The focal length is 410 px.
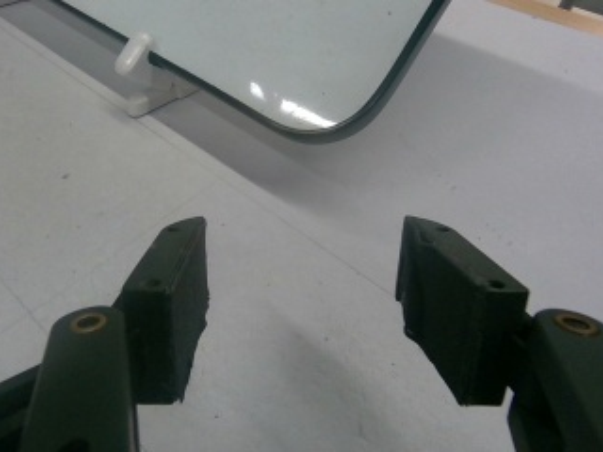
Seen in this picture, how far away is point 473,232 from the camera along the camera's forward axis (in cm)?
18.4

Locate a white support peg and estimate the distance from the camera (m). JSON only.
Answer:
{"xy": [132, 49], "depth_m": 0.185}

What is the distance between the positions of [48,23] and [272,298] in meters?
0.25

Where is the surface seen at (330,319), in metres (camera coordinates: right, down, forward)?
(0.010, 0.034, 0.149)

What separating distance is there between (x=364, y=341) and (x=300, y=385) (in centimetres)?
2.8

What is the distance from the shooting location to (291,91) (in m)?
0.17

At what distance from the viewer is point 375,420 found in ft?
0.42

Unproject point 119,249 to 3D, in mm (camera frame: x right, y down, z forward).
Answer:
(-72, 9, 156)

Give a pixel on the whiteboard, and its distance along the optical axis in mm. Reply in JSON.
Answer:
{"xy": [283, 57], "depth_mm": 168}

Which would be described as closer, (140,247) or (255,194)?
(140,247)

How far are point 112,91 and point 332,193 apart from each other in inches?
5.36

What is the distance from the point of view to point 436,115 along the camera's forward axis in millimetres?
237

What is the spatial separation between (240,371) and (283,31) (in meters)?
0.13

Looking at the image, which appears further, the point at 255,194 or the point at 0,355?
the point at 255,194

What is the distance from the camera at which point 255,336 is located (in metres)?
0.14

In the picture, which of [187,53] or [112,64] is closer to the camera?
[187,53]

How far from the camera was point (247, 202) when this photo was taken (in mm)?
179

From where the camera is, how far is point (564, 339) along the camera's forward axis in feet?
0.21

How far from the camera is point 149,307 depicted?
68mm
